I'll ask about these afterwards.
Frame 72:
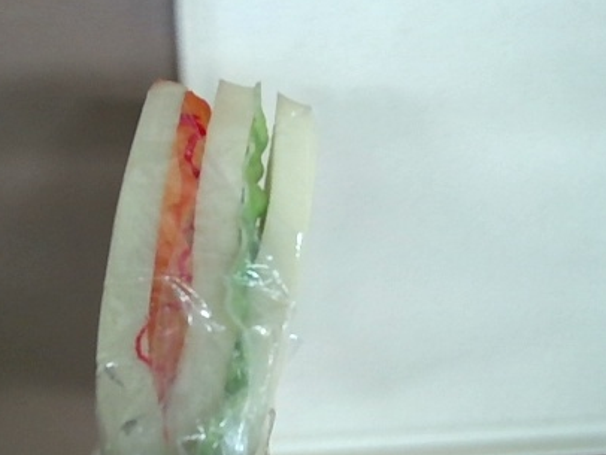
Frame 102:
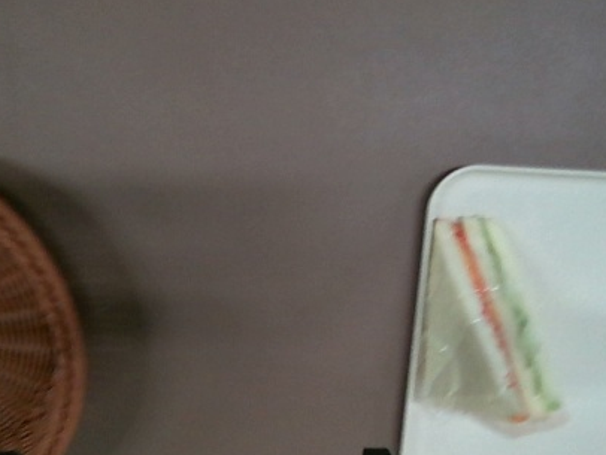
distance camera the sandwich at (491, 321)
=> 17.2 in
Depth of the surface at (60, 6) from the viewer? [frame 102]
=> 15.9 in
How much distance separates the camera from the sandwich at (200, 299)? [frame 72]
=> 4.7 in
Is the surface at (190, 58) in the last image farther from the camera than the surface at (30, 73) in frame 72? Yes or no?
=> yes
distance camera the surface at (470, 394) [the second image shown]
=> 17.6 in
